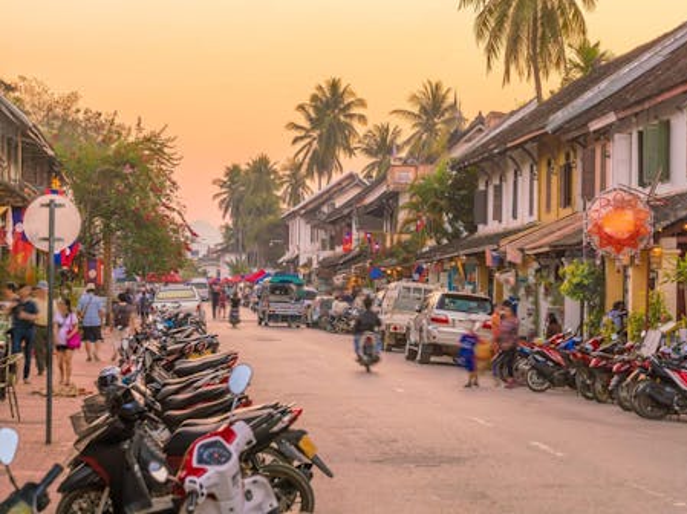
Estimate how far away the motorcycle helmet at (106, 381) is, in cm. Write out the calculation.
Endpoints: (106, 366), (106, 392)
Physical size ≈ 19.1 cm
Size in the image = 392 - 366 = 26 px
Focal length ≈ 1400 px
Distance = focal length · physical size / size in the image = 1400 · 19.1 / 26 = 1028.5 cm
